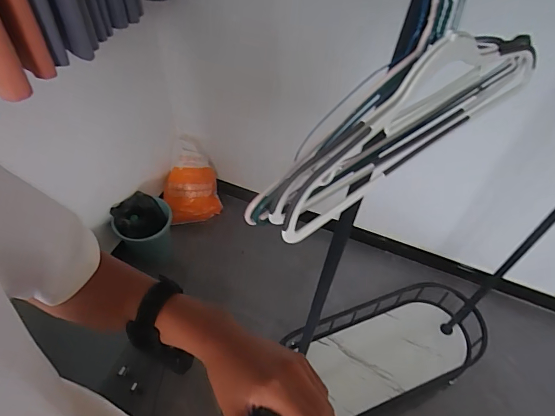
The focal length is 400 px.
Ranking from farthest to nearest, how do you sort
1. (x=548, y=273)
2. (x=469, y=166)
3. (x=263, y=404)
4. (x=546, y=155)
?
(x=548, y=273), (x=469, y=166), (x=546, y=155), (x=263, y=404)

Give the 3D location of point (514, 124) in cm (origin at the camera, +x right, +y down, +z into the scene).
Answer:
(65.8, -23.2, 112.7)

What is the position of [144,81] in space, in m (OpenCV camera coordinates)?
(-0.546, -0.518, 1.618)

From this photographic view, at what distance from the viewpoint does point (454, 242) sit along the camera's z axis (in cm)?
155.8

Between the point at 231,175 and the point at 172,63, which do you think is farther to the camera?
the point at 231,175

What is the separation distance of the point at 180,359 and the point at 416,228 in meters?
1.360

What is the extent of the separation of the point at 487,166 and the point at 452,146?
0.440 ft

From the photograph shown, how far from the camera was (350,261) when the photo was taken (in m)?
1.777

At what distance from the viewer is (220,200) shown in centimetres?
193.4

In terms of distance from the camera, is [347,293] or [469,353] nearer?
[469,353]

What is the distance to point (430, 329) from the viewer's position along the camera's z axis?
1497 millimetres

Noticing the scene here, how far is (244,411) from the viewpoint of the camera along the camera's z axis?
322mm

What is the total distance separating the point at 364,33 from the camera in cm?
129.6

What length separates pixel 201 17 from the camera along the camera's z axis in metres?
1.321

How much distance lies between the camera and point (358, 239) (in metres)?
1.793

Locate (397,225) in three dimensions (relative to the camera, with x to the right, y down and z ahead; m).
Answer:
(0.485, 0.071, 1.633)

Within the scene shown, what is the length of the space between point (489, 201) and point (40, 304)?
1362 millimetres

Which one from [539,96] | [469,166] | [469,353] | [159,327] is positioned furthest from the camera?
[469,353]

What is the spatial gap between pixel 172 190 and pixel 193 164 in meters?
0.174

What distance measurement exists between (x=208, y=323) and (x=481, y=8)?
76.3 cm

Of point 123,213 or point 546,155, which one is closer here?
point 546,155

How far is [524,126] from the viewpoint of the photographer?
1.122m

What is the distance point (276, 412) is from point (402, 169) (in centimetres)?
120.0
